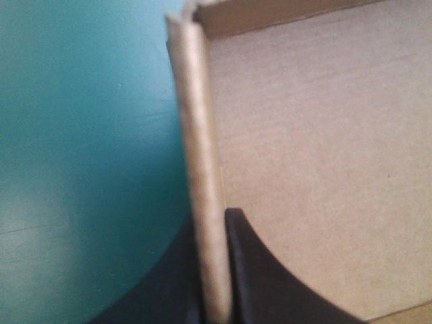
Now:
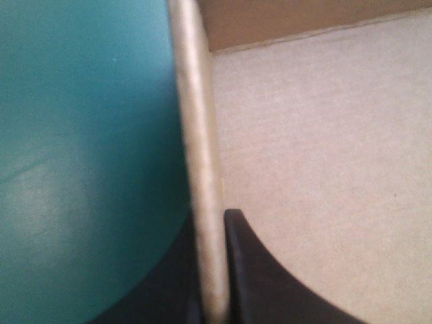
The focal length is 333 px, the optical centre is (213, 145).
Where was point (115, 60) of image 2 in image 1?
[126, 84]
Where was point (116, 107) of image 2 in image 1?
[126, 115]
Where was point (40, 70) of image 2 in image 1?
[76, 91]
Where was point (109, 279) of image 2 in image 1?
[117, 238]
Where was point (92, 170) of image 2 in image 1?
[108, 158]
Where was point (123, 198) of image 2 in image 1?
[129, 177]
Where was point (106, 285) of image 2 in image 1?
[115, 243]
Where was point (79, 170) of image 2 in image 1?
[99, 158]
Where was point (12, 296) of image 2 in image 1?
[45, 252]
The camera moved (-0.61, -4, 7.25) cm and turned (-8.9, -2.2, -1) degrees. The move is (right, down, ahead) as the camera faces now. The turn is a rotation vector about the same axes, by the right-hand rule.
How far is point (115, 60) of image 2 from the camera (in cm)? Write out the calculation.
Match in image 1: (126, 84)
Lens distortion: small
Without the rotation = (126, 84) rotated by (8.9, 2.2, 1) degrees = (138, 28)
Parallax in y = 28 - 60 = -32 px
Pixels from centre = 28 - 145 = -117 px
Depth = (focal length × move down - pixels from centre × move ahead) / parallax = (333 × (-4) - (-117) × 7.25) / (-32) = (-1332 - (-848.25)) / (-32) = -483.75 / (-32) = 15.1 cm
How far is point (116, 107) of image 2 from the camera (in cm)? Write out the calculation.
Match in image 1: (126, 115)
Lens distortion: small
Without the rotation = (126, 115) rotated by (8.9, 2.2, 1) degrees = (138, 61)
Parallax in y = 61 - 107 = -46 px
Pixels from centre = 61 - 145 = -84 px
Depth = (focal length × move down - pixels from centre × move ahead) / parallax = (333 × (-4) - (-84) × 7.25) / (-46) = (-1332 - (-609)) / (-46) = -723 / (-46) = 15.7 cm
